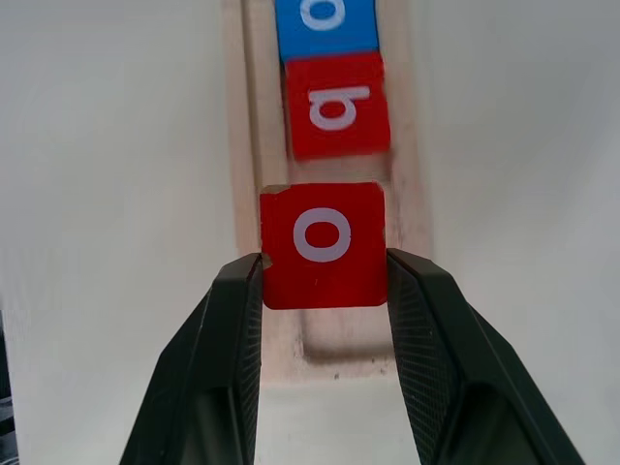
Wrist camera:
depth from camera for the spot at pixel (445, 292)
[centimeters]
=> 7.2
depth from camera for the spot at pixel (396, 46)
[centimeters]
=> 13.1
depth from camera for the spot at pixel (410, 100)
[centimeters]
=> 13.0
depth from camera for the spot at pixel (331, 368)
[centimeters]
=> 12.6
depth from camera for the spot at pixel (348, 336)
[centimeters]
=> 12.7
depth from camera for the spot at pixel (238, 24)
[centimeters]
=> 13.8
